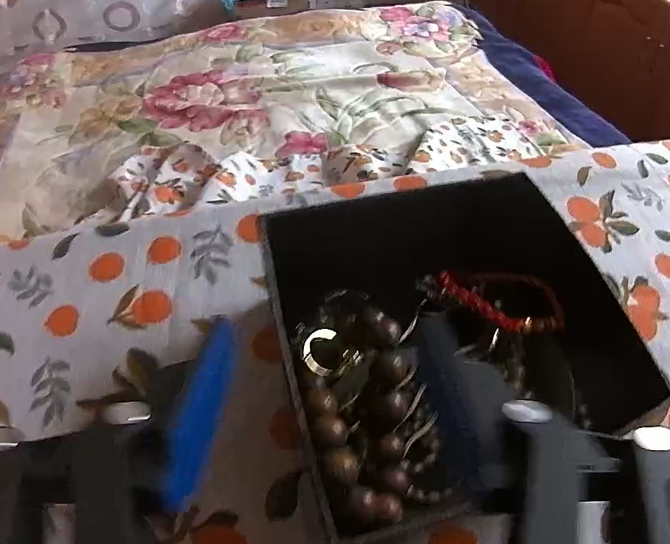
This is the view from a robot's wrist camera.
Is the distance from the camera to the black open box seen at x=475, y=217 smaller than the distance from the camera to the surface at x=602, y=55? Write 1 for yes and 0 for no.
1

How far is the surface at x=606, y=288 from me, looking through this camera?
15.8 centimeters.

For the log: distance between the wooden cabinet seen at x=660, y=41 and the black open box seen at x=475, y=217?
136.6 centimeters.

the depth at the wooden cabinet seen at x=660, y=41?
97.9 centimeters.

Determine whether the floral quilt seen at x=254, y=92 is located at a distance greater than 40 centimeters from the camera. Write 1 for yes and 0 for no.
1

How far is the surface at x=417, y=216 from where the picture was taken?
19.5 centimeters.

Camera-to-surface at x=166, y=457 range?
7.0 centimeters.

